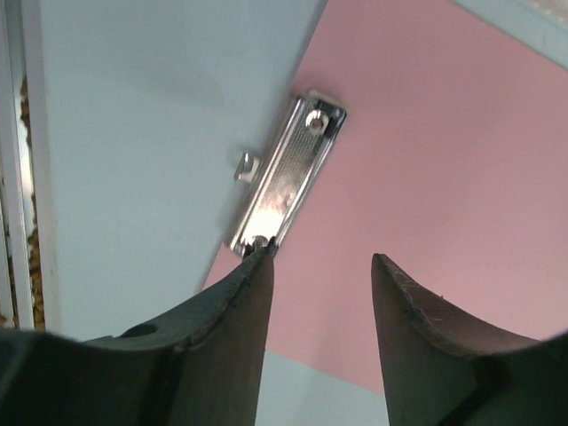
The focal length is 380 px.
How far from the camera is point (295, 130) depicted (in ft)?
0.614

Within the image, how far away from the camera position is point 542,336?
21.9 centimetres

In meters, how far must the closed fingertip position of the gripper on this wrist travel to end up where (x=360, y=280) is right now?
0.080

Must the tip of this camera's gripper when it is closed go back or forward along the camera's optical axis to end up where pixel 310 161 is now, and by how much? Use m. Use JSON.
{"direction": "forward", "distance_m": 0.044}

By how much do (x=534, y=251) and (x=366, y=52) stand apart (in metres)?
0.141

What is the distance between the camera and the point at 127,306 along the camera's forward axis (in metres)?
0.249

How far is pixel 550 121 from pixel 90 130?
0.228 metres

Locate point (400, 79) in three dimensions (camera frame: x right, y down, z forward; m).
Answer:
(0.054, -0.062, 0.172)

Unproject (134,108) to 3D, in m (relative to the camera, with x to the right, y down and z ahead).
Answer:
(-0.073, -0.051, 0.196)

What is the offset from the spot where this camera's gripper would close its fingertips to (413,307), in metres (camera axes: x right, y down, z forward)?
(0.016, 0.004, -0.063)

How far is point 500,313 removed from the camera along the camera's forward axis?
0.216 meters

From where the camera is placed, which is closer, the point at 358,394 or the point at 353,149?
the point at 353,149

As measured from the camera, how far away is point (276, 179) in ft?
0.656

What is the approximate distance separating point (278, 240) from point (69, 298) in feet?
0.464

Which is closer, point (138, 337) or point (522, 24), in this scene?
point (138, 337)

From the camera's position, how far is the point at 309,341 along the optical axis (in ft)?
0.795

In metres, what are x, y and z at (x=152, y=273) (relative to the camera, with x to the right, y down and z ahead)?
(-0.078, 0.036, 0.236)

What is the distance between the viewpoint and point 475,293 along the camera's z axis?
0.213 m

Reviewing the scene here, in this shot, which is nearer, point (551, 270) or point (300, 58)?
point (300, 58)

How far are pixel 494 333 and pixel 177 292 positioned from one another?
0.201 meters

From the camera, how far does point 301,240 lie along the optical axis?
0.214 m

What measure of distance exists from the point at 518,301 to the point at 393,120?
13.3cm

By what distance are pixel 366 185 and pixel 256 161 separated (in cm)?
5.9

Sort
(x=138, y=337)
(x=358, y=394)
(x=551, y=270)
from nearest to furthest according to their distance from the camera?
(x=138, y=337) → (x=551, y=270) → (x=358, y=394)

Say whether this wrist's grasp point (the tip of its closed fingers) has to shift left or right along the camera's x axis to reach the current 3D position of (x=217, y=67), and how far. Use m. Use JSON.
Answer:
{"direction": "left", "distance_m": 0.044}

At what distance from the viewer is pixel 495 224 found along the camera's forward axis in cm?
19.4

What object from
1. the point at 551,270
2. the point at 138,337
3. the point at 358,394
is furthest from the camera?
the point at 358,394
